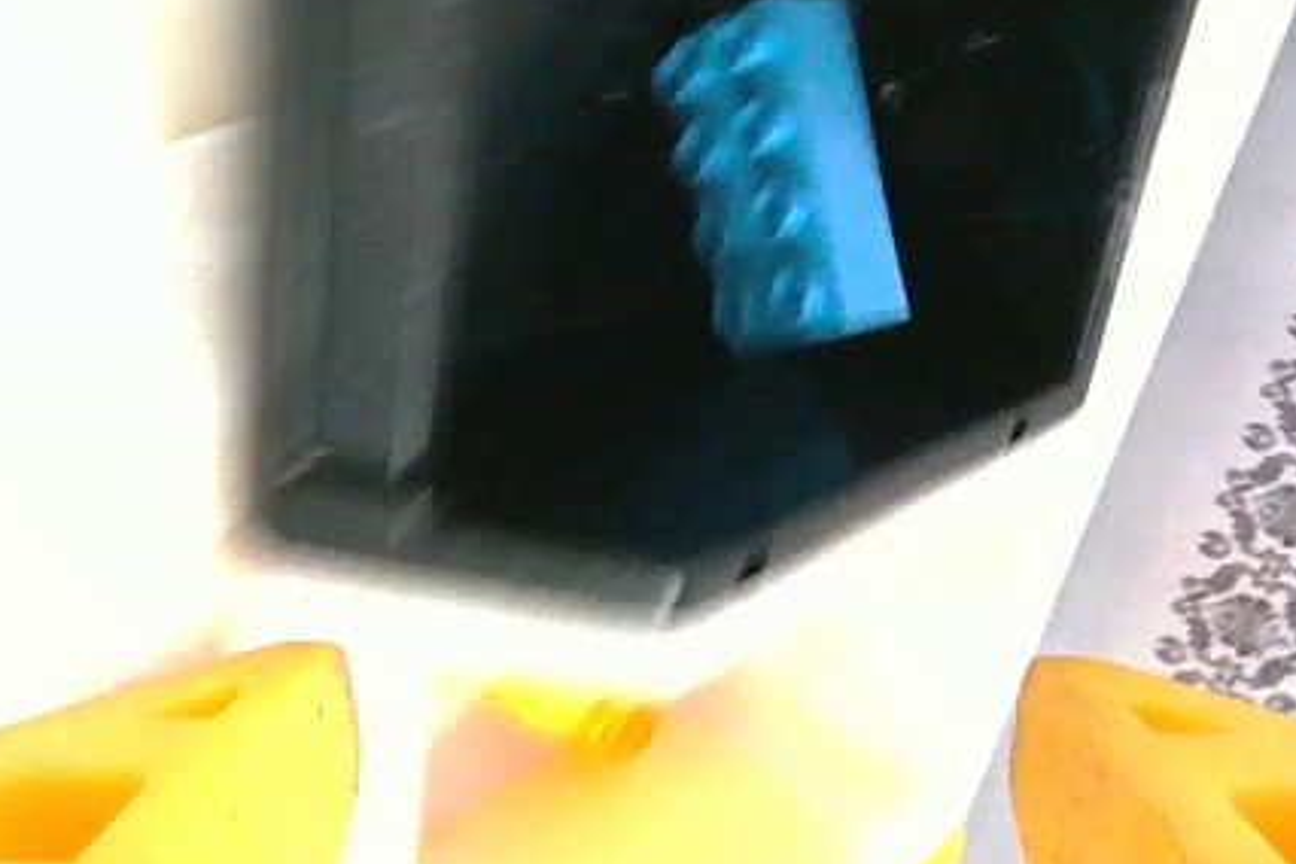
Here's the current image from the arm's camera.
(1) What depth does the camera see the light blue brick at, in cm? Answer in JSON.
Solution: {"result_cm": 22.7}
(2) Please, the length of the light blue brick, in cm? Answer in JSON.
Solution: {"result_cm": 6.4}
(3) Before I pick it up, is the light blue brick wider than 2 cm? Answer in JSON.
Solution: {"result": true}
